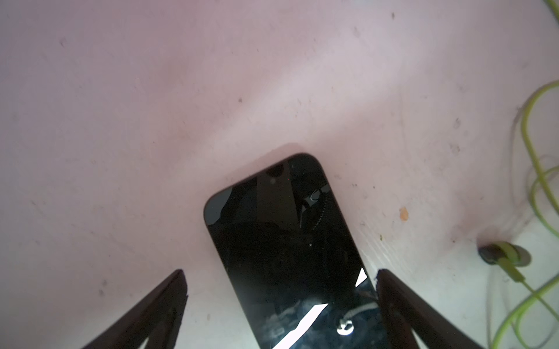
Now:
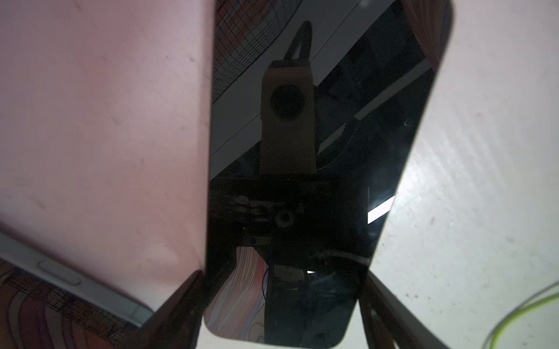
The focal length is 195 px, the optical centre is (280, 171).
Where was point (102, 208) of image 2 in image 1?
out of view
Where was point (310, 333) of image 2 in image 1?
out of view
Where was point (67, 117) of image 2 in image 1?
out of view
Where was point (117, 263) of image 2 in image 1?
out of view
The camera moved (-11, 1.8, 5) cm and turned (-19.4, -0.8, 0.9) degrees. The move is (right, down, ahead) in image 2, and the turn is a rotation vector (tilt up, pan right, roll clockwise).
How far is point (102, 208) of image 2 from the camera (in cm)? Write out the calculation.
In image 1: out of view, so can't triangulate
Depth ≈ 8.2 cm
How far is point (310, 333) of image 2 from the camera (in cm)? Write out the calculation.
In image 1: out of view, so can't triangulate
Depth ≈ 9.7 cm
